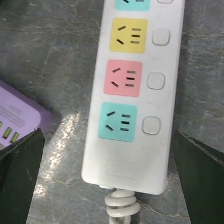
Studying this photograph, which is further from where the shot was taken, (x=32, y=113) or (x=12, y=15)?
(x=12, y=15)

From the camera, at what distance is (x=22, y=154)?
116 millimetres

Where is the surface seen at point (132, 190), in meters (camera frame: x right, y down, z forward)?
(0.019, 0.071, 0.210)

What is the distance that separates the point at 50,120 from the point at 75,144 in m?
0.037

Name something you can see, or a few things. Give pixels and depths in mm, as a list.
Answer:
- long white power strip (134, 75): 214 mm

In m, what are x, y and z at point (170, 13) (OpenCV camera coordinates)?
(0.055, -0.093, 0.212)

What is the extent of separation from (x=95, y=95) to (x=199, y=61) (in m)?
0.114

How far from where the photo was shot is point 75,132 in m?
0.252

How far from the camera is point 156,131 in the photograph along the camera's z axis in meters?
0.207

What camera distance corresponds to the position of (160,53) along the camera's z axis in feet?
0.694

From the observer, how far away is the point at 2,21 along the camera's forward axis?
27.4cm

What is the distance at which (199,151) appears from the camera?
0.346 ft

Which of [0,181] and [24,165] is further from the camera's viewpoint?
[24,165]

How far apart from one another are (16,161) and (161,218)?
17.7cm

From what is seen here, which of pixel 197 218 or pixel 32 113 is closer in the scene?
pixel 197 218

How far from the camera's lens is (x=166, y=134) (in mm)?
207

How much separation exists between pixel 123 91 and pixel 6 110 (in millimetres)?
120

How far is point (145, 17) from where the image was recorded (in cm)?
21.6
